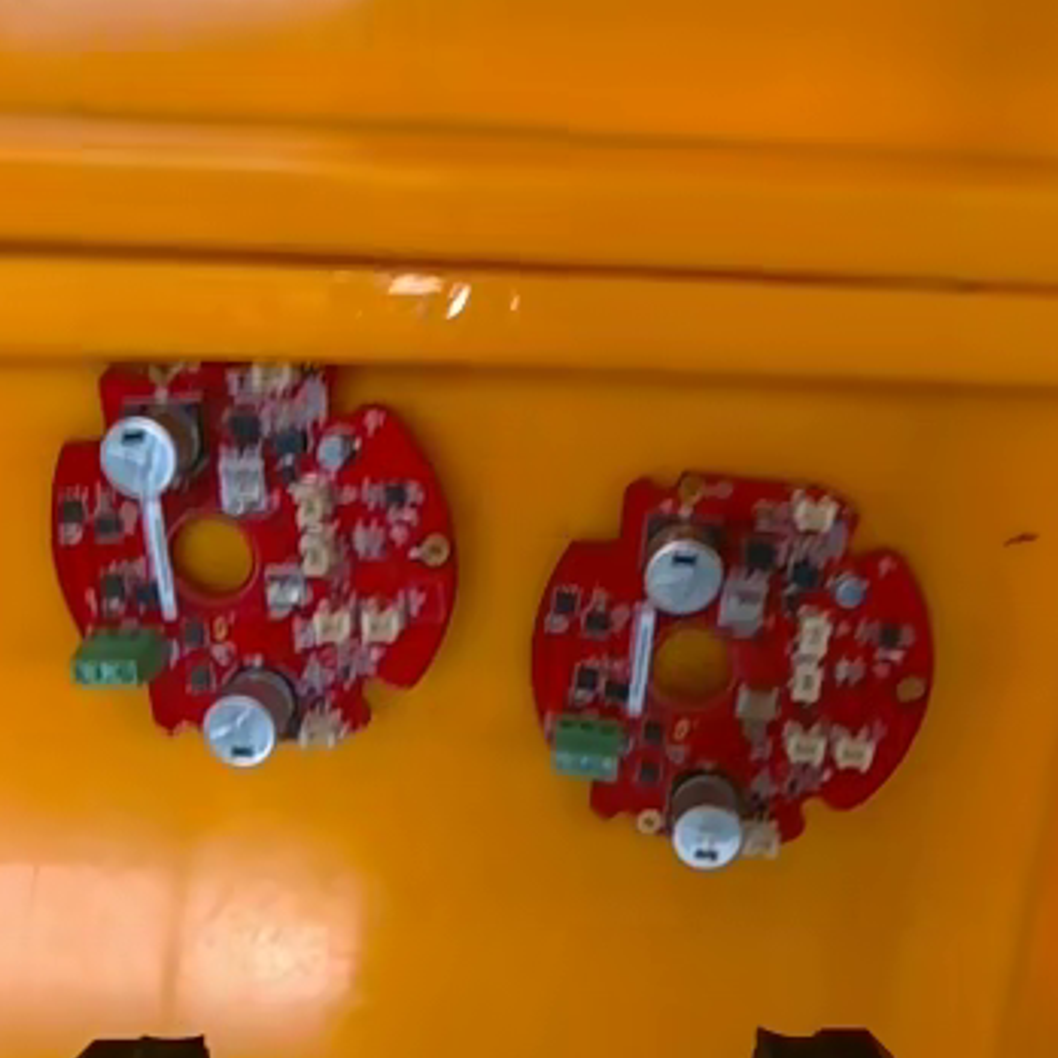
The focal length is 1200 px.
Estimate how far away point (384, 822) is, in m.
0.295
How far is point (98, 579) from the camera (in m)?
0.269
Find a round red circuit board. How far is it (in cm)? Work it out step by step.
Location: (816, 664)
Opposite edges: (538, 614), (926, 702)
Apparent size = √((926 − 538)² + (702 − 614)²) = 398 px
Real size ≈ 9.1 cm
Depth = focal length × real size / apparent size = 1200 × 9.1 / 398 = 27.4 cm
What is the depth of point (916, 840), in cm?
30.3
